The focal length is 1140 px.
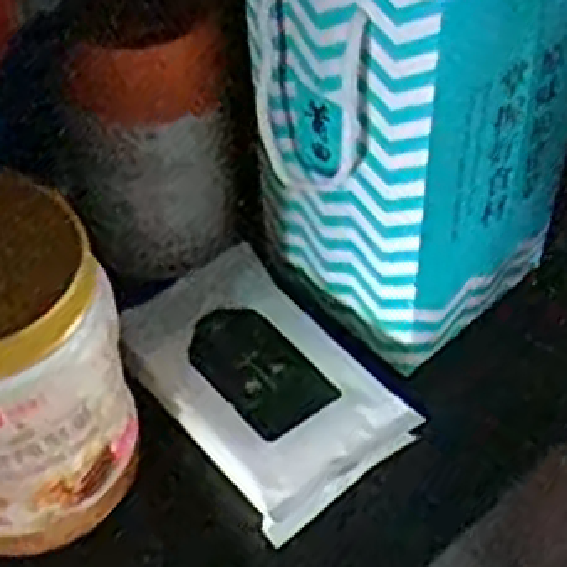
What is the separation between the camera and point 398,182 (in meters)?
0.493

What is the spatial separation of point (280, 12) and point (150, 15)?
0.093 meters

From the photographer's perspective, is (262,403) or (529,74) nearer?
(529,74)

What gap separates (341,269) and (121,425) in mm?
132

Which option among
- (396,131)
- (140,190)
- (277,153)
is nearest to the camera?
(396,131)

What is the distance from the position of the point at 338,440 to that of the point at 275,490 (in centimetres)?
3.8

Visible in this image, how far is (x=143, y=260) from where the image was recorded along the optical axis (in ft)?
2.052

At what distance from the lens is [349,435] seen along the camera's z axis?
1.761 feet

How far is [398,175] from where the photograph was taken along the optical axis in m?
0.489

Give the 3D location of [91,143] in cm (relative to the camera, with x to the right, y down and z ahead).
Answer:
(-9.6, -7.1, 57.7)

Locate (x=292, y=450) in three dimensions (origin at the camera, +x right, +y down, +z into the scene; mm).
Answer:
(5, 77, 535)

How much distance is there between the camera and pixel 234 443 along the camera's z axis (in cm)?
53.6

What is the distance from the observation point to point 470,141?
19.01 inches

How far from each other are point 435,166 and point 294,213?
4.45 inches

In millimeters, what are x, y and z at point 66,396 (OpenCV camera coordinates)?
(-86, 45, 464)

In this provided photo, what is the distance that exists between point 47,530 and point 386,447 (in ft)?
0.514

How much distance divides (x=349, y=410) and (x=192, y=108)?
168 millimetres

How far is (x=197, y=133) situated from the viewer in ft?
1.882

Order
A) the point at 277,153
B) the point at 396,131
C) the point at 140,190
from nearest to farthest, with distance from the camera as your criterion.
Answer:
1. the point at 396,131
2. the point at 277,153
3. the point at 140,190

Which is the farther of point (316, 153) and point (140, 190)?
point (140, 190)

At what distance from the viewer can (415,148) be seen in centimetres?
47.1

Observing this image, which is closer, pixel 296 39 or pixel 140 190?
pixel 296 39

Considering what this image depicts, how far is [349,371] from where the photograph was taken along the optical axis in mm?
555
